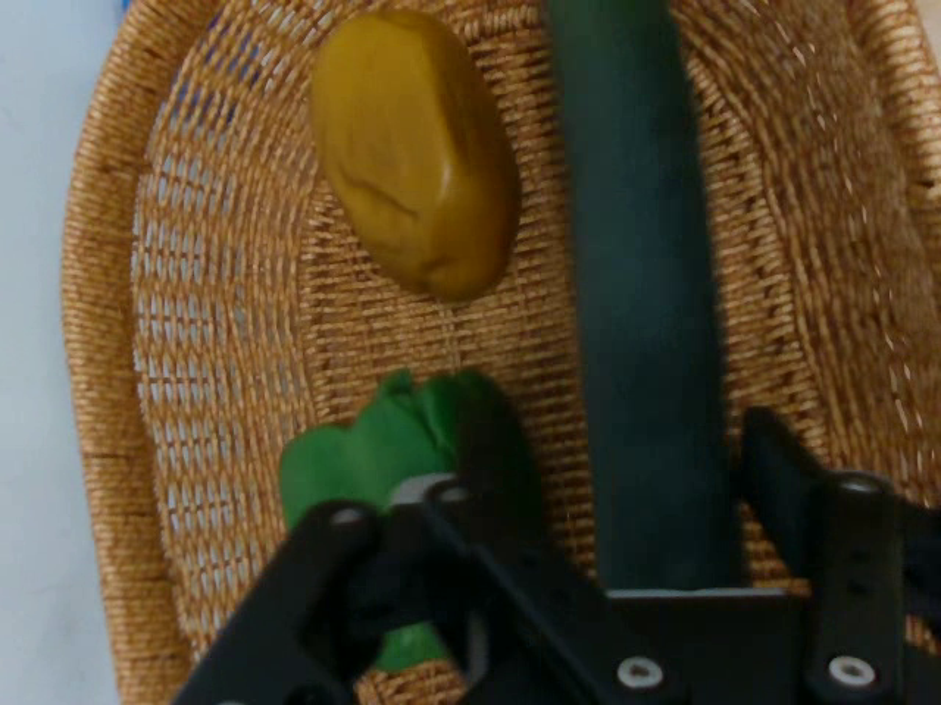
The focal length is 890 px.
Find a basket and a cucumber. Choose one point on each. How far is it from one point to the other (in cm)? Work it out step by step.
Basket: at (233, 322), depth ≈ 33.6 cm
Cucumber: at (668, 532), depth ≈ 17.6 cm
Offset in the image plane ≈ 13.7 cm
Depth offset = 33.6 - 17.6 = 16.0 cm
Straight-line distance = √(offset in the image plane² + depth offset²) = √(13.7² + 16.0²) = 21.1 cm
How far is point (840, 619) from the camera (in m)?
0.10
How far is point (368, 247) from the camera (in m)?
0.28
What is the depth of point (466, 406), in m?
0.26
